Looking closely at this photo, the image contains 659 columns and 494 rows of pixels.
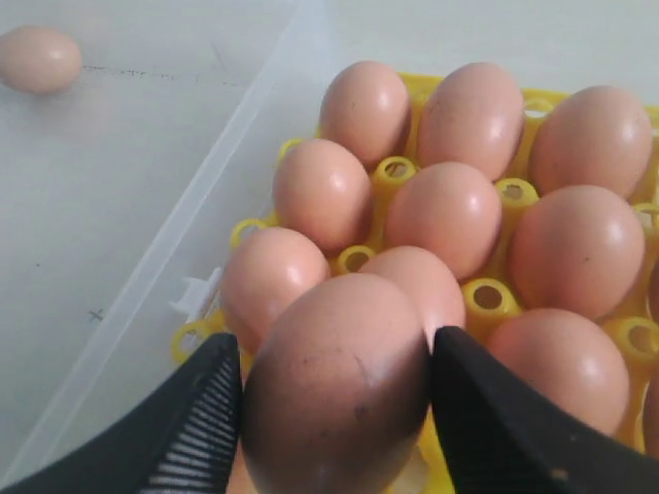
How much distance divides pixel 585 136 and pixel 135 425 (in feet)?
0.515

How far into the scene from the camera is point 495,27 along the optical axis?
13.61 inches

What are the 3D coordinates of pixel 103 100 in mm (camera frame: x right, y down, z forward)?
(-155, -87, 354)

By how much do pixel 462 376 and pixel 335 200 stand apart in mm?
97

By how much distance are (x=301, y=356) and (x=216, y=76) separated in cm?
28.7

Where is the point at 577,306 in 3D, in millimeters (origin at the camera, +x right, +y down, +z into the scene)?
(72, 23, 148)

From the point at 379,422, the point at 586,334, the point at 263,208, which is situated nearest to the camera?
the point at 379,422

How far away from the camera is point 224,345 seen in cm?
10.8

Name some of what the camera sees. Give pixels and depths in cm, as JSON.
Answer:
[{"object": "brown egg", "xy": [335, 400], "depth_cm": 10.0}]

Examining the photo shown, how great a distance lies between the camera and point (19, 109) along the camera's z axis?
35.6 centimetres

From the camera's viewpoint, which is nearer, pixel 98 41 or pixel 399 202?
pixel 399 202

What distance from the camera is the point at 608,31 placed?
32.9 cm

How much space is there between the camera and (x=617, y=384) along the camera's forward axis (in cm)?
13.0

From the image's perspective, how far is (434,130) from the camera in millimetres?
191

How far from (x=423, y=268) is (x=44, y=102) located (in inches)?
12.67

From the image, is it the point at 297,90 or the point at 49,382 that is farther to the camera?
the point at 297,90

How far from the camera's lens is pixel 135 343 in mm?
221

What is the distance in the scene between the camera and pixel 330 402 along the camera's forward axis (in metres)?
0.099
